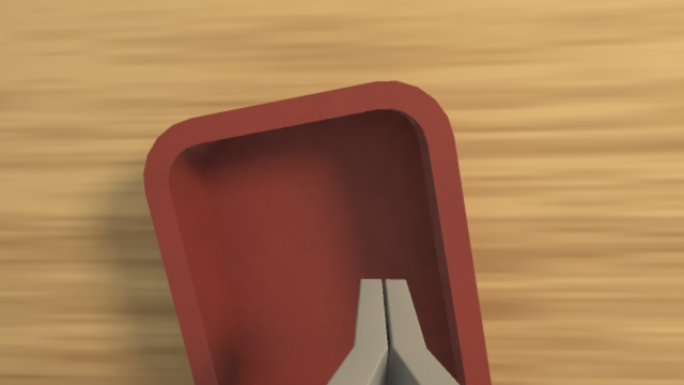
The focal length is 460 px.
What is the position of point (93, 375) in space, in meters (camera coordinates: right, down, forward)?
(-0.105, 0.077, 0.194)

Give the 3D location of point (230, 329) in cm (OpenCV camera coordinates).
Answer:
(-4.2, 5.2, 17.3)

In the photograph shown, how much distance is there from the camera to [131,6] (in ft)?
0.548

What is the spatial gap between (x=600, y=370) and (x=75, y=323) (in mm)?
212

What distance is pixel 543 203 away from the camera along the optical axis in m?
0.170

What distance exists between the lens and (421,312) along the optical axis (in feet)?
0.579

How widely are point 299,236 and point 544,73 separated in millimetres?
106

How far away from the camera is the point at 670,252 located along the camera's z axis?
0.170 meters

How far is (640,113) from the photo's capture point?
0.162 metres

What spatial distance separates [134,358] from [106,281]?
35 millimetres

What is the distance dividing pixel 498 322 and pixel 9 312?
20.0 centimetres

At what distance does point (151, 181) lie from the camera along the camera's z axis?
14.4cm

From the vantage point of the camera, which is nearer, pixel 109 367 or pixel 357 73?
pixel 357 73

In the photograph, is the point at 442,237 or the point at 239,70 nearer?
the point at 442,237

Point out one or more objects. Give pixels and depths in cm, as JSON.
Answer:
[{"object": "tray", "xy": [313, 232], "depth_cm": 17.4}]

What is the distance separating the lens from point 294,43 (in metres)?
0.166

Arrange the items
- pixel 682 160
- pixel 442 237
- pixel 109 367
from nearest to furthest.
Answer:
pixel 442 237
pixel 682 160
pixel 109 367

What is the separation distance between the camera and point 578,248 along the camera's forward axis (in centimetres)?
17.2
